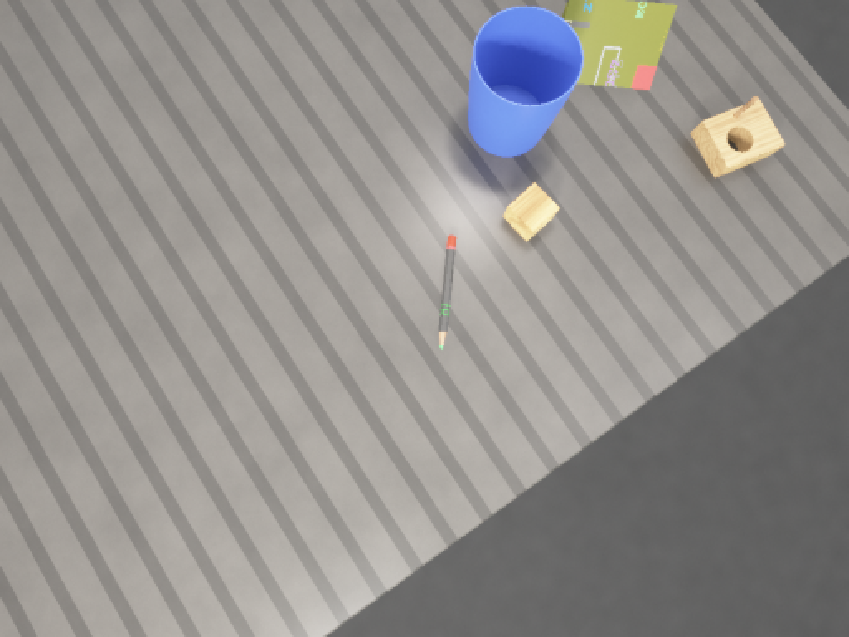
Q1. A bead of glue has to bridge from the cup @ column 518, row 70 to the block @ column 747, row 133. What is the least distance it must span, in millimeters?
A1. 144

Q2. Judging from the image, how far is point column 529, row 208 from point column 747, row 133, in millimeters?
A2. 229

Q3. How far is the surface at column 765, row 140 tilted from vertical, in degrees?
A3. 89

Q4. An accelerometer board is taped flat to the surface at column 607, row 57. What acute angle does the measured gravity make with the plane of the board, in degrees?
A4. 42

